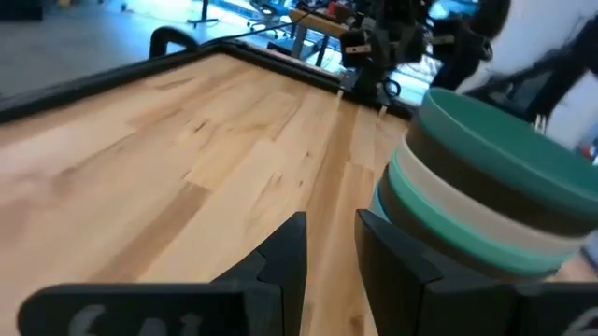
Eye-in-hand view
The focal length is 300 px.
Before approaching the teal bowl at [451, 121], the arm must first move 85 millimetres to the right and 19 millimetres up.
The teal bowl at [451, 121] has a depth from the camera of 192 millimetres.
